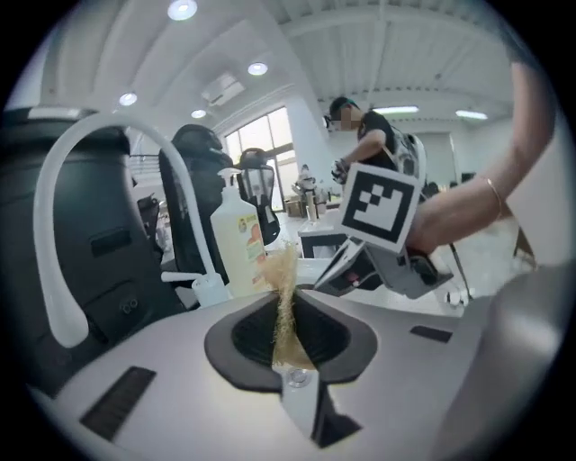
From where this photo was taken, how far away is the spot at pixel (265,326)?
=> about 0.084 metres
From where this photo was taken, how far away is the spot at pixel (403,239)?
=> about 0.090 metres
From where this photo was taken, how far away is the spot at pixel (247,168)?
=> about 0.998 metres
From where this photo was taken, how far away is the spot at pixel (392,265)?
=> about 0.100 metres
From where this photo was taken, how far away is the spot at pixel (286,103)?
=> about 3.865 metres
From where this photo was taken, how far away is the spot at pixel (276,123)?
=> about 4.472 metres
